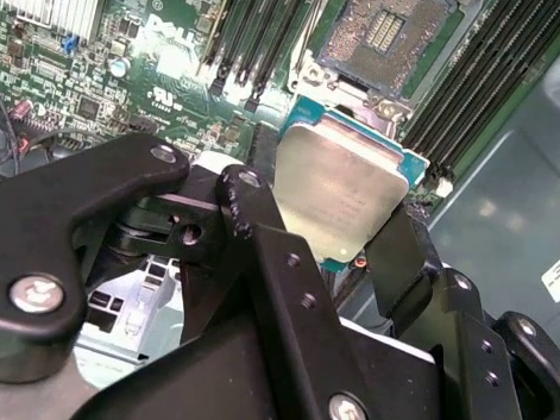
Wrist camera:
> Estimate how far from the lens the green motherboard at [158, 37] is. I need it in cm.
about 25.3 centimetres
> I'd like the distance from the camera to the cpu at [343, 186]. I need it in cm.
about 14.4 centimetres
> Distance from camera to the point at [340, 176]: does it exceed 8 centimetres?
yes
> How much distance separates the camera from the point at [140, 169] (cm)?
about 9.5 centimetres
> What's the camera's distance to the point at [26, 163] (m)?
about 0.296 metres
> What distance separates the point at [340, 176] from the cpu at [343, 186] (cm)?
about 0.3 centimetres
